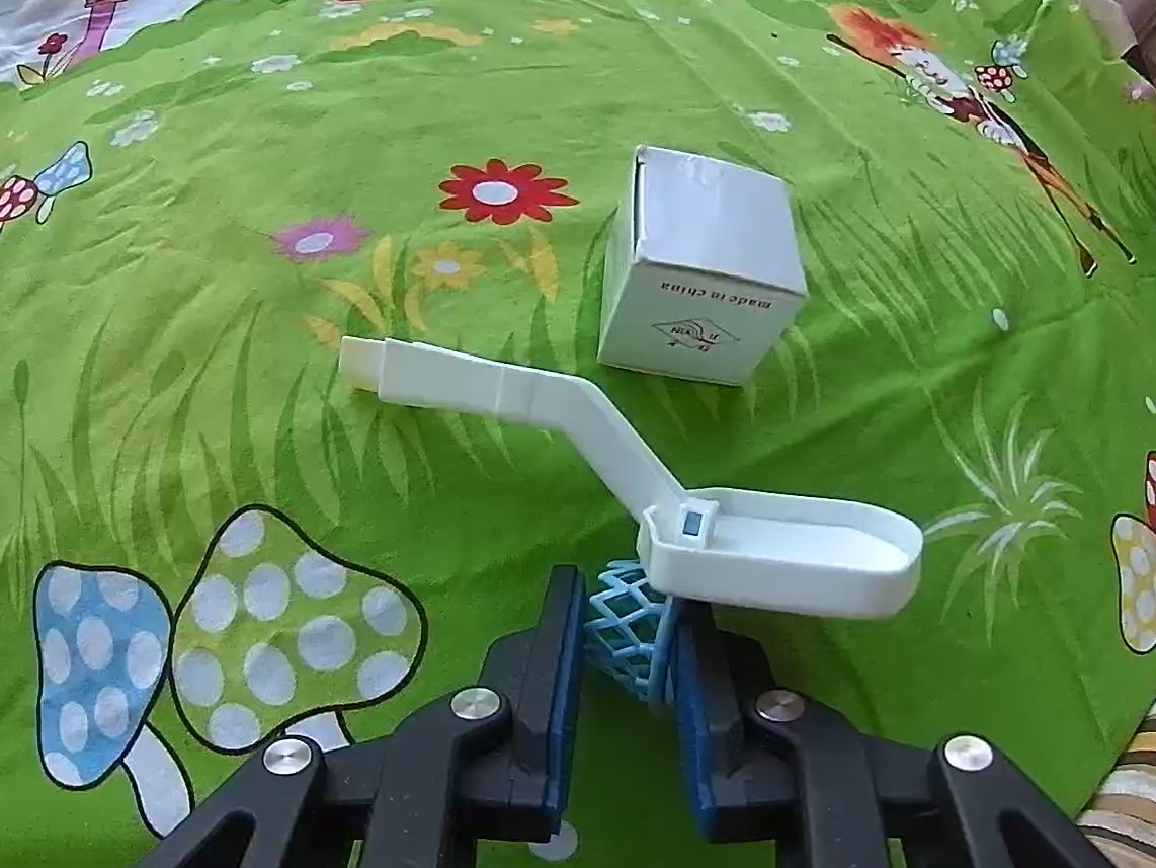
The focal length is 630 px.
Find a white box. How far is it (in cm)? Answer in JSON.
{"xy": [702, 269], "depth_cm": 12.6}
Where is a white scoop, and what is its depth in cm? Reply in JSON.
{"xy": [719, 544], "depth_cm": 8.6}
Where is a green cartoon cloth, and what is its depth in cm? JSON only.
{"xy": [224, 109], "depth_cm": 17.6}
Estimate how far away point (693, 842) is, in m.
0.109
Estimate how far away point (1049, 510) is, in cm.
17.5
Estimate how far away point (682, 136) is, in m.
0.216
